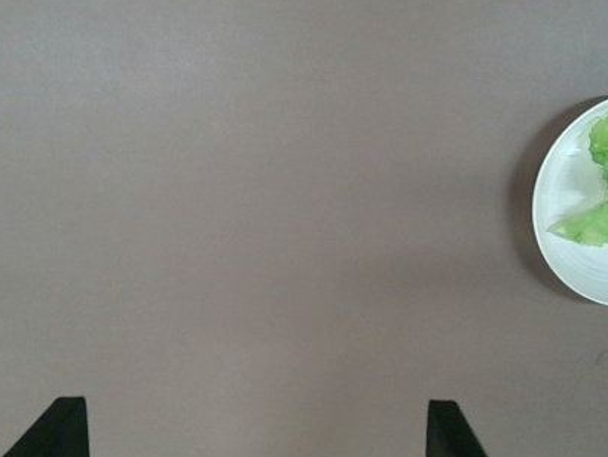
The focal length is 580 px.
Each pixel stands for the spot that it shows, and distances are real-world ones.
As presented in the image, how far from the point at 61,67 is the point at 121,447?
0.438 m

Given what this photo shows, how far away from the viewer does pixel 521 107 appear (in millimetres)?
597

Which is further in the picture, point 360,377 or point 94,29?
point 360,377

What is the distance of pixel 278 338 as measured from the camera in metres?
0.651

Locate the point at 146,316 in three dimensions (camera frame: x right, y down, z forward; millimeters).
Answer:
(-178, 99, 647)

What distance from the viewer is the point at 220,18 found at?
0.580 m

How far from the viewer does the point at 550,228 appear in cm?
61.0

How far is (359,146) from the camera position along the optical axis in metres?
0.606

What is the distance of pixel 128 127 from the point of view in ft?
1.981

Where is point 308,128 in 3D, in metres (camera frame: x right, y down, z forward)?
(0.004, -0.104, 0.602)

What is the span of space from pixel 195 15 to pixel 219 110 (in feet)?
0.323

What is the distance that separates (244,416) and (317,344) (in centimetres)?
12.2

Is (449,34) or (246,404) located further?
(246,404)

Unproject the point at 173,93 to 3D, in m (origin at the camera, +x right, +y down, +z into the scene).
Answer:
(-0.137, -0.141, 0.596)

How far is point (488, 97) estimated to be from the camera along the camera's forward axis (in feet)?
1.950

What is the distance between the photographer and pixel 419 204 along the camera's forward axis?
61.8 cm

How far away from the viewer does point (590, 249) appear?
2.026 ft

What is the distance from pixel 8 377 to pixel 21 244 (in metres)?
0.162

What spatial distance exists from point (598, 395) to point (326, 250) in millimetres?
353

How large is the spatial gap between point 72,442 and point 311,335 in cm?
51.7
